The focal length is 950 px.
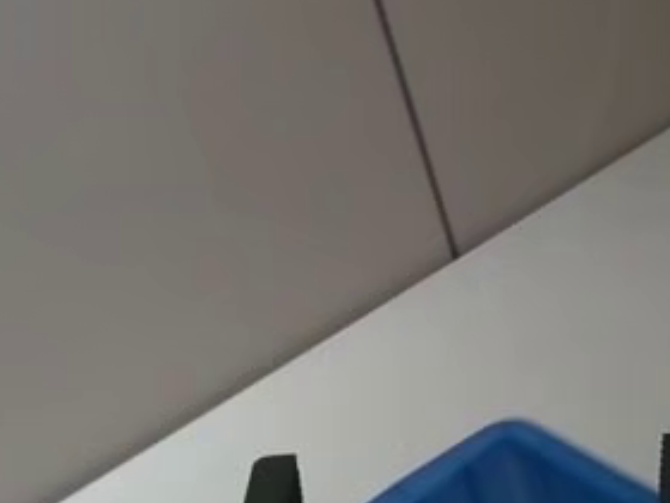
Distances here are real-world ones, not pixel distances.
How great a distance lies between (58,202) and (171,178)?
6.3 cm

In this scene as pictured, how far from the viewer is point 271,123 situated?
1.866ft

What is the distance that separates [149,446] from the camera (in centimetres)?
56.5

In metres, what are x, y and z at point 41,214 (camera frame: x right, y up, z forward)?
(-0.151, 0.020, 0.508)

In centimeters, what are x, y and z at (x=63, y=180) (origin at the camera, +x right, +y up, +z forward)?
(-14.2, 3.8, 51.1)

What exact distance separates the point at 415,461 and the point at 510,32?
0.330m

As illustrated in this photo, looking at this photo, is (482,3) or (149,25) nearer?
(149,25)

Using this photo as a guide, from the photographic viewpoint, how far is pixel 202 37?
1.756 ft

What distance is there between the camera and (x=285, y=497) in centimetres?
17.6

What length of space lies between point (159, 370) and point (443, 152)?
9.23 inches

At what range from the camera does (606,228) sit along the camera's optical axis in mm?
621

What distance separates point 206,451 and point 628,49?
442 millimetres

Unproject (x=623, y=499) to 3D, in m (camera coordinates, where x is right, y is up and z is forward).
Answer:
(0.091, -0.077, 0.296)

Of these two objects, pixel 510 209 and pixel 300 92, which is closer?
pixel 300 92

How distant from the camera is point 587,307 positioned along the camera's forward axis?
54.0 centimetres

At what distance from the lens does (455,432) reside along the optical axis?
0.473 meters

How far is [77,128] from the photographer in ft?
1.670

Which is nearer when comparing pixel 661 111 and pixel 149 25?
pixel 149 25

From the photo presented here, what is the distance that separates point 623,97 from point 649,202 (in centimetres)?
12.7

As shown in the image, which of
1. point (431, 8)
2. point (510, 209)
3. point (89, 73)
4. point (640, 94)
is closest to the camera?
point (89, 73)

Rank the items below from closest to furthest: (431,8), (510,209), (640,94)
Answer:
1. (431,8)
2. (510,209)
3. (640,94)

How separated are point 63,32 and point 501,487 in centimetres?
32.1

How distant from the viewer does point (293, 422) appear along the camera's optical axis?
528 mm
